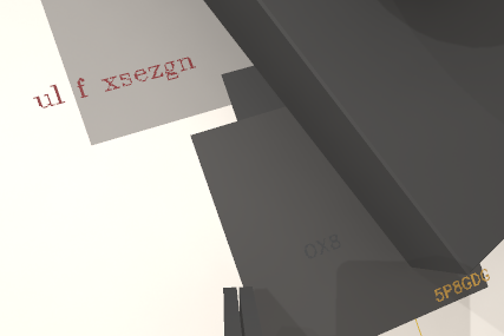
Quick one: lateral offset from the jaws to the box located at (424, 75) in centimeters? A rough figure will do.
Right by 6 centimetres
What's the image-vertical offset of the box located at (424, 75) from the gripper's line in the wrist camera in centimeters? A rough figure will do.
Up by 8 centimetres
